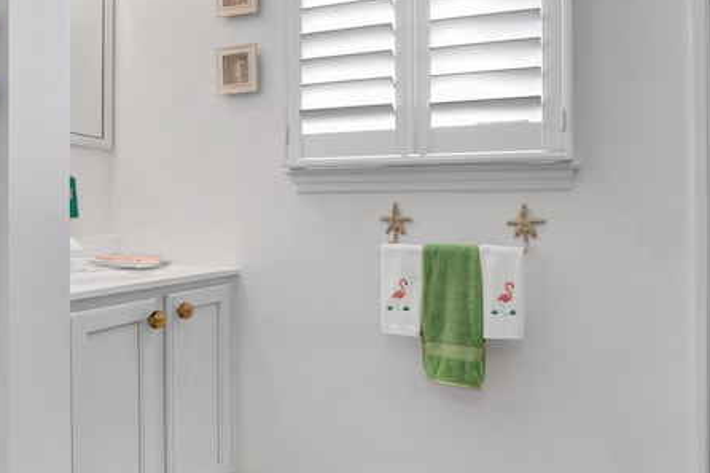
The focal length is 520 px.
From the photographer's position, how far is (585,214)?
1359mm

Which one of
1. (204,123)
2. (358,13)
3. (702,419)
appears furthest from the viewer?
(204,123)

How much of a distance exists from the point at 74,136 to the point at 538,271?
1.57m

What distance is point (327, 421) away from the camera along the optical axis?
5.59ft

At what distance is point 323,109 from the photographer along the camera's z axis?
5.26 feet

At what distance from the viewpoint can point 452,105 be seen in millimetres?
1430

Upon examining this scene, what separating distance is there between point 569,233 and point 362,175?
64 centimetres

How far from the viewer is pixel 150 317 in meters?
1.44

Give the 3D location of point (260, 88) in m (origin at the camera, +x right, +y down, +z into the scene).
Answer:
(-0.31, -0.50, 1.77)

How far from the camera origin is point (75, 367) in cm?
124

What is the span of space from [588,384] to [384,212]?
2.51 feet

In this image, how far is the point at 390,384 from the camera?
1.61m

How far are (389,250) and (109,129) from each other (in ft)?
3.84

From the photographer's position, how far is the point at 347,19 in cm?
155

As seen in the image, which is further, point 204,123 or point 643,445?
point 204,123

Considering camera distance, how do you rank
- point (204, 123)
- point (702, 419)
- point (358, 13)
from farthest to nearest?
point (204, 123) > point (358, 13) > point (702, 419)

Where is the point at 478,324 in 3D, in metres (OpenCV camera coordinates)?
(0.35, 0.24, 1.41)

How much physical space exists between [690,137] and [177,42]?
1676mm

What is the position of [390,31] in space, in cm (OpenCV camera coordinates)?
(11, -60, 149)

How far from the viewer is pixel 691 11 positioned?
1224 mm

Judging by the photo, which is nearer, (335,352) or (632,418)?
(632,418)

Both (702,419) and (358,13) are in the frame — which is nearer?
(702,419)

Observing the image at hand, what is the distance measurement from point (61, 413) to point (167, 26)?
1374 millimetres
